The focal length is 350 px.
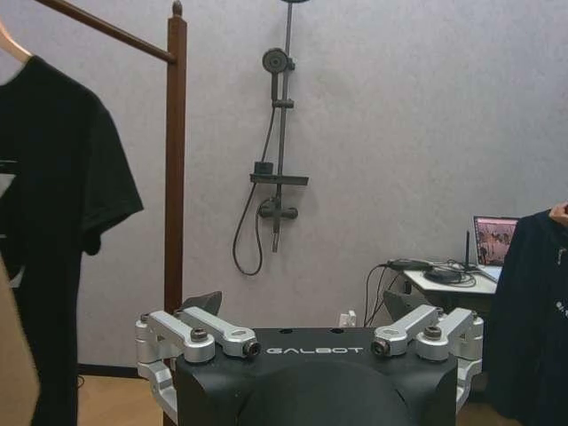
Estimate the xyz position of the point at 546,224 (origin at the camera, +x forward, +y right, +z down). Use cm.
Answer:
(106.1, 79.8, 1.6)

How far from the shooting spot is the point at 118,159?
0.544m

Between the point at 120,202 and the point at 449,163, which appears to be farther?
the point at 449,163

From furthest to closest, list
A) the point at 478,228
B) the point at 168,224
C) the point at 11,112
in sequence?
the point at 478,228
the point at 168,224
the point at 11,112

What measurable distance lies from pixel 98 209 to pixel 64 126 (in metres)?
0.135

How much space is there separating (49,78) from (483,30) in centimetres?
190.9

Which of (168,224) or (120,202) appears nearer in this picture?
(120,202)

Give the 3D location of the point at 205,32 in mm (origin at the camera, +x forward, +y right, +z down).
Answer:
(1736, -401, -934)

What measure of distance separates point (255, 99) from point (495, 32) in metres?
1.226

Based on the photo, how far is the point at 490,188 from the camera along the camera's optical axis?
1773 mm

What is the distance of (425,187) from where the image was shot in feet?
5.846

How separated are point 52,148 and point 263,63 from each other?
1215 mm

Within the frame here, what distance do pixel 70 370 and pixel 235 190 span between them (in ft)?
4.290

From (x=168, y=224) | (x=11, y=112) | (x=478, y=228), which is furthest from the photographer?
(x=478, y=228)

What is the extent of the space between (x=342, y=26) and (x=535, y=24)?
938 mm

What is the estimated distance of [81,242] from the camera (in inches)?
21.51

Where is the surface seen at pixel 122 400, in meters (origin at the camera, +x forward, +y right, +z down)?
(1.734, -0.813, 0.909)

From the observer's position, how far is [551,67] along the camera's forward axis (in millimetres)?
1706

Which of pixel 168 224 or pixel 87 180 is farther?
pixel 168 224

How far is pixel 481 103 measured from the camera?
1.733 metres

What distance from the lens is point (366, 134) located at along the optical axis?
1764mm

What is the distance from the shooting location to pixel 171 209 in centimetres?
96.6

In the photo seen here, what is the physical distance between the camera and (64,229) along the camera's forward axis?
53.4 cm
